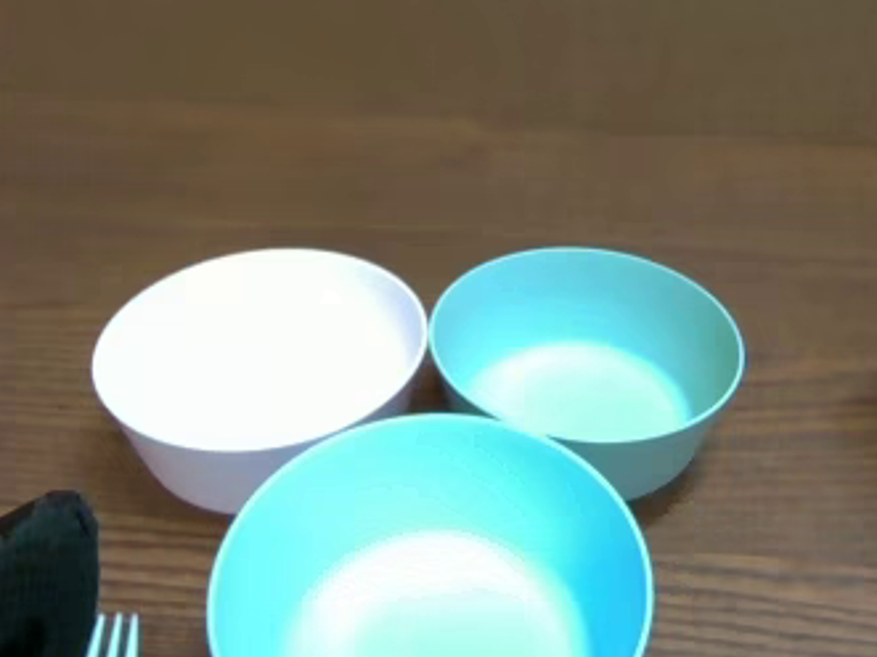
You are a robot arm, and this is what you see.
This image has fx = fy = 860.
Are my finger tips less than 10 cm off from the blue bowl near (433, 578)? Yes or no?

no

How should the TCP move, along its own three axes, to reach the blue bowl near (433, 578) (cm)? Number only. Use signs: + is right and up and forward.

-3.0, -15.1, 13.0

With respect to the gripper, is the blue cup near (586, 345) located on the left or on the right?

right

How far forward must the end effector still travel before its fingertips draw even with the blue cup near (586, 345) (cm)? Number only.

25.5

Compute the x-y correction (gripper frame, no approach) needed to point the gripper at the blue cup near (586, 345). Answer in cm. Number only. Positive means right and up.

2.6, -14.3

